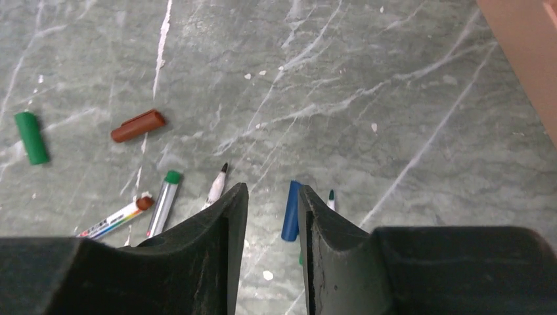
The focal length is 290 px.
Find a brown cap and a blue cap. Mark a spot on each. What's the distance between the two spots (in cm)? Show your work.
Brown cap: at (137, 126), depth ≈ 20.8 cm
Blue cap: at (291, 210), depth ≈ 19.3 cm
Difference in the image plane ≈ 12.7 cm
Depth difference = 20.8 − 19.3 = 1.5 cm
Straight-line distance = √(difference in the image plane² + depth difference²) = √(12.7² + 1.5²) = 12.8 cm
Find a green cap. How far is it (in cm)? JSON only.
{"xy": [31, 138], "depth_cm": 22.5}
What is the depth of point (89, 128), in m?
0.225
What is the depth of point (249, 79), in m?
0.200
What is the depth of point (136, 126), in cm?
20.8
